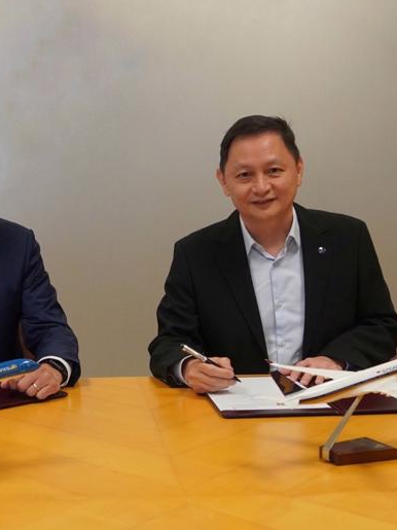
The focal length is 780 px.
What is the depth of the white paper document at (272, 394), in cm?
245.7
